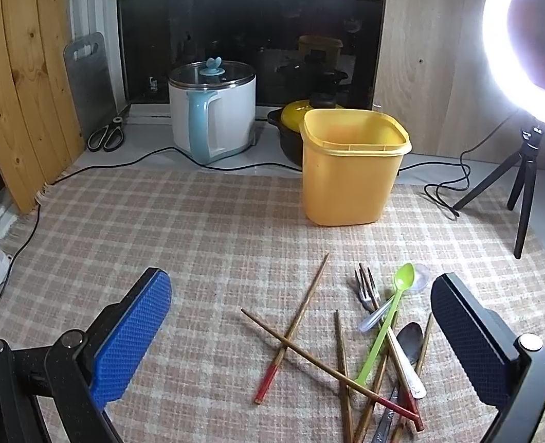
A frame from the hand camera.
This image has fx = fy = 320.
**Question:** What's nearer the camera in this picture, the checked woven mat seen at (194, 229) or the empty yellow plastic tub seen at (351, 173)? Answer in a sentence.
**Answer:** Of the two, the checked woven mat seen at (194, 229) and the empty yellow plastic tub seen at (351, 173), the one nearest the camera is the empty yellow plastic tub.

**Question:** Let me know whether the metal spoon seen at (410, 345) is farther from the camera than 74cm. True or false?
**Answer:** False.

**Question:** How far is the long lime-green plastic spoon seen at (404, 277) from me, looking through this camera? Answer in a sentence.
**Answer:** The camera sees the long lime-green plastic spoon seen at (404, 277) at a depth of 36.2cm.

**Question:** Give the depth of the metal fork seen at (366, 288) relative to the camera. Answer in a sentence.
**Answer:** The camera sees the metal fork seen at (366, 288) at a depth of 37.1cm.

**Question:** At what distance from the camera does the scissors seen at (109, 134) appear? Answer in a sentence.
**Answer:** The scissors seen at (109, 134) lie at roughly 62.7cm from the camera.

